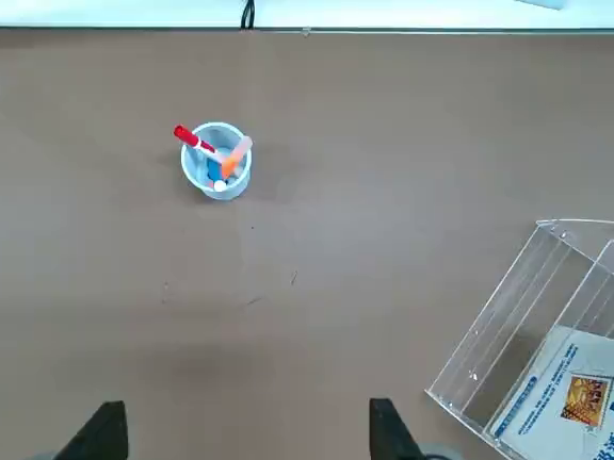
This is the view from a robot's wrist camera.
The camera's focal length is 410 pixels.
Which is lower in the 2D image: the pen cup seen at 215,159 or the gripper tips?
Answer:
In the 2D image, the gripper tips appear lower than the pen cup seen at 215,159.
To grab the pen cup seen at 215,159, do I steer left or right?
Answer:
Going by the photo, left.
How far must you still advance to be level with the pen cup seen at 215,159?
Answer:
16.4 inches more.
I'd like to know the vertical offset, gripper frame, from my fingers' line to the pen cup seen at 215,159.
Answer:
About 5.5 inches up.
